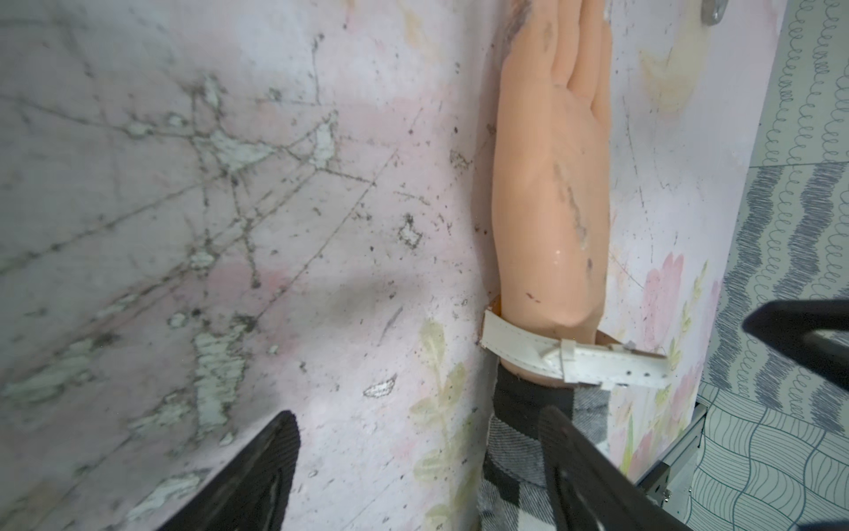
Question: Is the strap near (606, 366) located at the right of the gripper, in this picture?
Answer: yes

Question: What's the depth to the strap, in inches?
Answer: 4.4 inches, roughly.

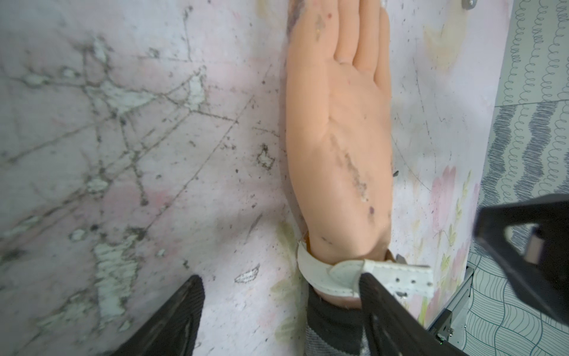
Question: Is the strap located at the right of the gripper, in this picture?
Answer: yes

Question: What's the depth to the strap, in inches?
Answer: 3.7 inches, roughly.

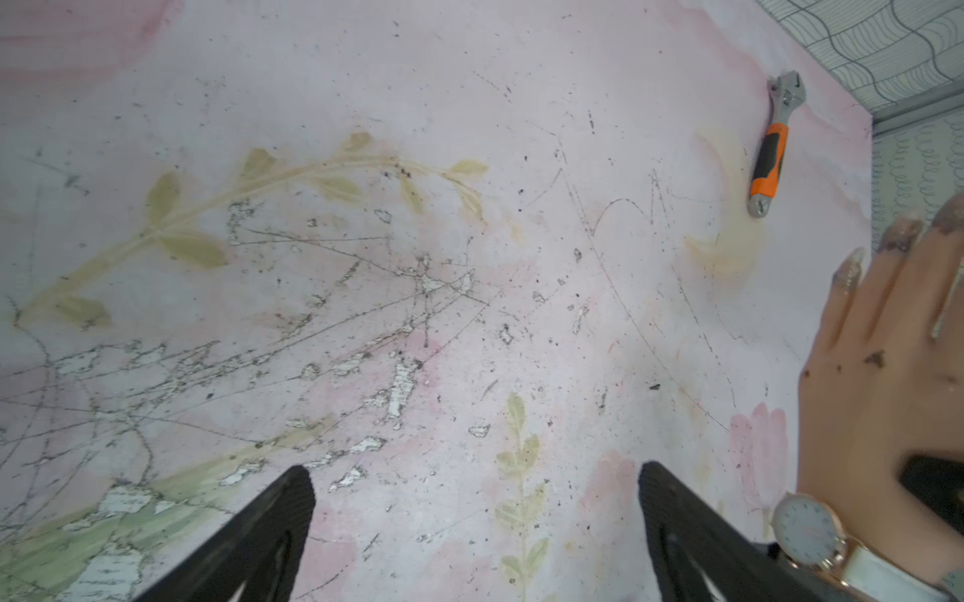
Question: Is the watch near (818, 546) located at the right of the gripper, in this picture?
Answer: yes

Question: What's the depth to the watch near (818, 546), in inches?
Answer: 6.2 inches, roughly.

